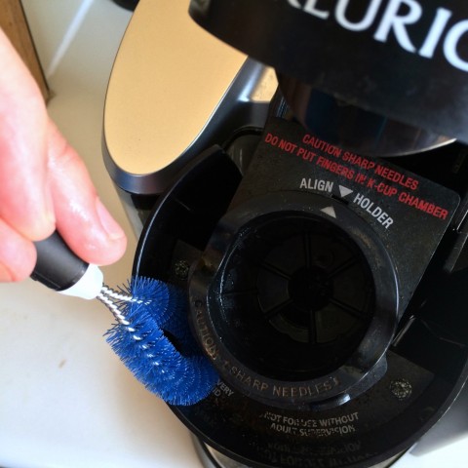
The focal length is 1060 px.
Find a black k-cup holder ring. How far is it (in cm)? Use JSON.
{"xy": [295, 299], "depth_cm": 32.5}
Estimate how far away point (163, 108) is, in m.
0.352
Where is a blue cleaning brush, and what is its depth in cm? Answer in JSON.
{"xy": [136, 324], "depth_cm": 31.9}
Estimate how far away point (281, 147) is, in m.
0.309
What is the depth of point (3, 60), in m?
0.263
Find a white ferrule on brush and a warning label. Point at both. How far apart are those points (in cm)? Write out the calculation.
White ferrule on brush: at (87, 284), depth ~ 29.6 cm
Warning label: at (360, 177), depth ~ 30.4 cm
Gap in the image plane ~ 8.2 cm
Depth gap = 30.4 - 29.6 = 0.8 cm
Distance = sqrt(gap in the image plane**2 + depth gap**2) = sqrt(8.2**2 + 0.8**2) = 8.2 cm
